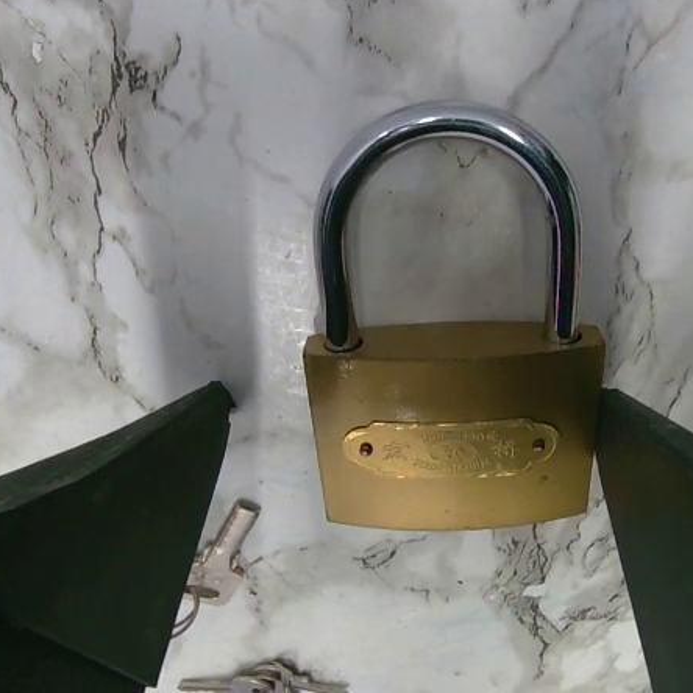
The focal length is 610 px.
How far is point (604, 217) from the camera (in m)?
0.134
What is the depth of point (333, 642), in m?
0.197
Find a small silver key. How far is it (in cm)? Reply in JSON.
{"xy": [216, 575], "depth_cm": 18.0}
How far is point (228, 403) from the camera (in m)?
0.150
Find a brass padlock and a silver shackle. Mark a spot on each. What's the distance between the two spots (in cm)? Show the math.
Brass padlock: pixel (454, 426), depth ≈ 13.8 cm
Silver shackle: pixel (475, 122), depth ≈ 12.1 cm
Difference in the image plane ≈ 6.3 cm
Depth difference = 13.8 − 12.1 = 1.7 cm
Distance = √(difference in the image plane² + depth difference²) = √(6.3² + 1.7²) = 6.5 cm
